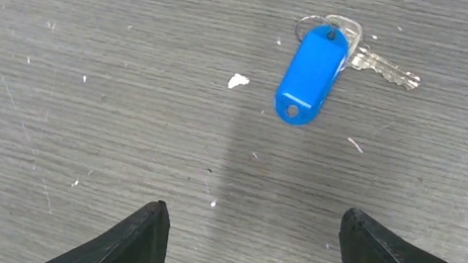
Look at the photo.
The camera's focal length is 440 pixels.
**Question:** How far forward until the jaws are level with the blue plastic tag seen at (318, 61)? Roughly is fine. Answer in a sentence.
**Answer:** The remaining forward travel before the fingers are even with the blue plastic tag seen at (318, 61) is 9 centimeters.

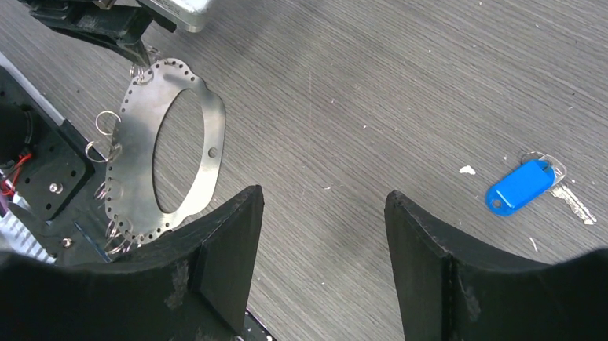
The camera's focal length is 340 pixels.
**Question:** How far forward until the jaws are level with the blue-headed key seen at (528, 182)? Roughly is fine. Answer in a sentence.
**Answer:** The remaining forward travel before the fingers are even with the blue-headed key seen at (528, 182) is 5 centimeters.

